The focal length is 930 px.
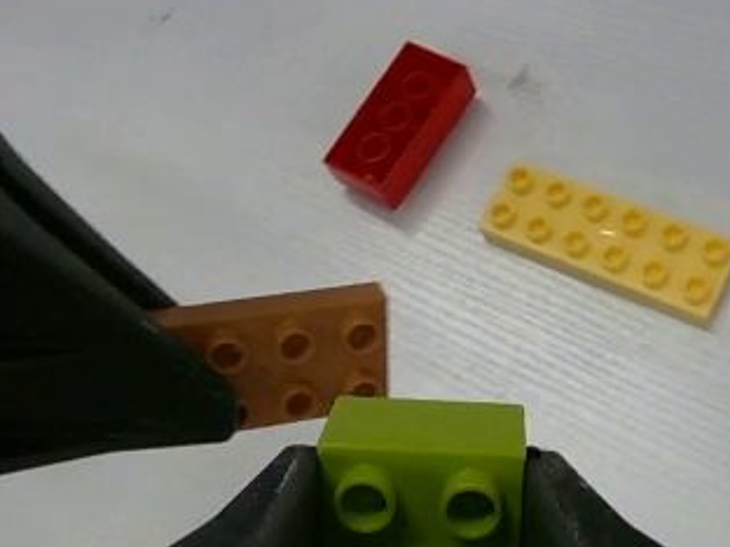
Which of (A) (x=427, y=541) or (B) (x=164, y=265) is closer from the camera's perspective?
(A) (x=427, y=541)

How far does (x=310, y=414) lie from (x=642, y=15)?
25.0cm

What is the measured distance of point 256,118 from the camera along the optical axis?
0.432 metres

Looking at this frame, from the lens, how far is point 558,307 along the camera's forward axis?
34.8 cm

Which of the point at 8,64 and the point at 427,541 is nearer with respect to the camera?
the point at 427,541

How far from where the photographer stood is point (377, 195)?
0.377 meters

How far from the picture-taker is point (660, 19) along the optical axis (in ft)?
1.250

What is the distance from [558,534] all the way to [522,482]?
0.097 ft

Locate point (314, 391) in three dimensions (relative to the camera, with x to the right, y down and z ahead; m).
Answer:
(-0.012, 0.029, 0.224)

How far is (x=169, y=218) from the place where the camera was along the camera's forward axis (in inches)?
16.79

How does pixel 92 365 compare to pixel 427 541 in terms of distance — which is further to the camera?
pixel 92 365

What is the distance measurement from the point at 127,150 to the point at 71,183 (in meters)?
0.032

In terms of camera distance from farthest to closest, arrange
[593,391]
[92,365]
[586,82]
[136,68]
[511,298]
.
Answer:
[136,68] > [586,82] > [511,298] > [593,391] > [92,365]

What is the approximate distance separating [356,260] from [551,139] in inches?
3.69

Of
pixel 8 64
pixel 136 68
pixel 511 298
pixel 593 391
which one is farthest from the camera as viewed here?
pixel 8 64

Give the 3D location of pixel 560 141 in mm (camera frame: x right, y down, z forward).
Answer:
(80, -53, 375)

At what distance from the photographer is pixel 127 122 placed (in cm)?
45.7

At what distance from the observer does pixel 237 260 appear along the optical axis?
1.329 feet

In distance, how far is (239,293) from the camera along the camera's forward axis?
39.8 cm

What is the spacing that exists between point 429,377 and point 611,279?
7.9 cm

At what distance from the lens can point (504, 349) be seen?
34.9 centimetres

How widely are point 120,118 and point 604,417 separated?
0.275 metres

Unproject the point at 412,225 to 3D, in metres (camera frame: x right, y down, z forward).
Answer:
(0.020, -0.019, 0.383)
